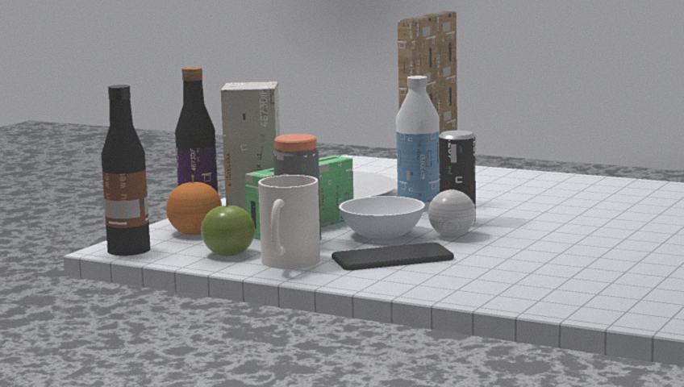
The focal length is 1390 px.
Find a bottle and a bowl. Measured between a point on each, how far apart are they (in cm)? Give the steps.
Bottle: pixel (195, 134), depth: about 205.2 cm
Bowl: pixel (381, 223), depth: about 192.4 cm
Gap in the image plane: about 30.1 cm
Depth gap = 205.2 - 192.4 = 12.8 cm
Straight-line distance = sqrt(gap in the image plane^2 + depth gap^2) = sqrt(30.1^2 + 12.8^2) = 32.7 cm
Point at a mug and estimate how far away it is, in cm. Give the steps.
Location: (289, 221)
Opposite edges: (260, 222), (319, 220)
Span in pixels = sqrt((319 - 260)^2 + (222 - 220)^2) = 59 px
Physical span: about 7.7 cm
Distance from the camera = focal length * physical span / span in pixels = 1390 * 7.7 / 59 = 181.4 cm
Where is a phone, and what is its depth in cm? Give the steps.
Location: (392, 255)
Opposite edges: (336, 261), (449, 250)
Span in pixels = sqrt((449 - 336)^2 + (261 - 250)^2) = 114 px
Physical span: about 15.6 cm
Distance from the camera = focal length * physical span / span in pixels = 1390 * 15.6 / 114 = 190.2 cm
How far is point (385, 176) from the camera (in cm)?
228.7
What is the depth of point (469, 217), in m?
1.937
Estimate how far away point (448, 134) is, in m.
2.012
